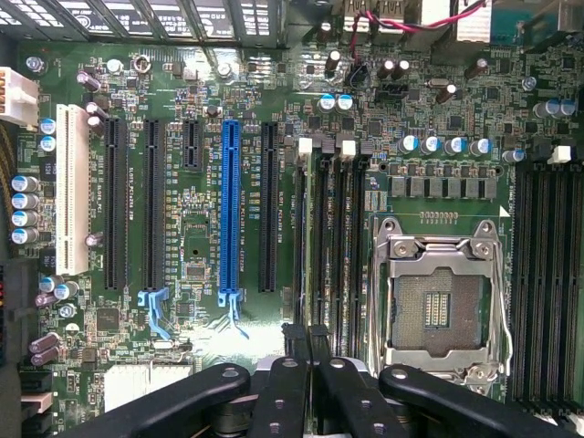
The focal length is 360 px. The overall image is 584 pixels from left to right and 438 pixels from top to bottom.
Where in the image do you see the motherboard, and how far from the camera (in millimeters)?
[192,247], 198 millimeters

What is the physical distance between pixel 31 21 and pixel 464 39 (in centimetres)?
21.1

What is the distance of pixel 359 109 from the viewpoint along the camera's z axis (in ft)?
0.656

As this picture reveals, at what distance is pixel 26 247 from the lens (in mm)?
192

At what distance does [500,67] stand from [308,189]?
5.18 inches

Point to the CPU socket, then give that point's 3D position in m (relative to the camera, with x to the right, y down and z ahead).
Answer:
(438, 306), at (0.083, 0.047, 0.202)

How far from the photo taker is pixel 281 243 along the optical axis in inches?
7.88

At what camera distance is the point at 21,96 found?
176 millimetres

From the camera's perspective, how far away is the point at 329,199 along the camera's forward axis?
199mm

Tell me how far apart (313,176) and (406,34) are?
8.8 cm

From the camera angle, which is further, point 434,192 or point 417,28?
point 434,192

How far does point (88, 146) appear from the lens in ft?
0.629

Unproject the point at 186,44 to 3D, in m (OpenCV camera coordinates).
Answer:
(-0.057, -0.097, 0.193)

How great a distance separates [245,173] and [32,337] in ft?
0.469

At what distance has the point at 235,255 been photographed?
19.5cm

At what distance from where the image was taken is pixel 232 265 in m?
0.194

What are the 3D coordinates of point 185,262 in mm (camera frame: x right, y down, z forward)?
(-58, 22, 198)

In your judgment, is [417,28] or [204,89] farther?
[204,89]
